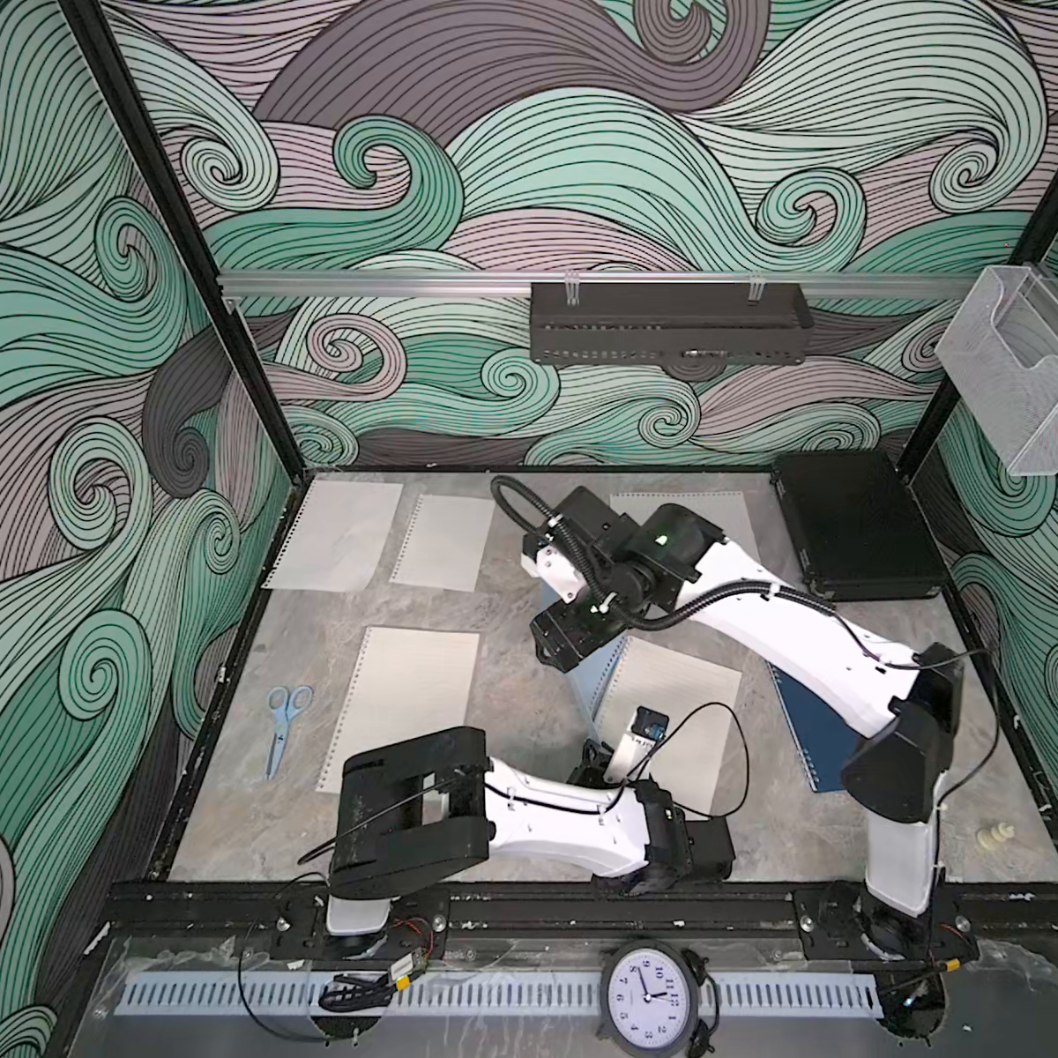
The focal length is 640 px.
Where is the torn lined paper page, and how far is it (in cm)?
(338, 537), 112.8 cm
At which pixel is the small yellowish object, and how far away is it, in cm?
(989, 839), 78.9 cm
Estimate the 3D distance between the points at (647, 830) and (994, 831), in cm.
51.1
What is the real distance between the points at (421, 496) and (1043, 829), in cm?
105.3
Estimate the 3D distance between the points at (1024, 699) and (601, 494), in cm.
74.0
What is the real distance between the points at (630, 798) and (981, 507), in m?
0.843
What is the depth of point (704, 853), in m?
0.626
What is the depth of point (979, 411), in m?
0.927
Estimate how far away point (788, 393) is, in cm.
115.4
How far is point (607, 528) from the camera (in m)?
0.589
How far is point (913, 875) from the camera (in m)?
0.589
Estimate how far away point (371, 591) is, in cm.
105.5
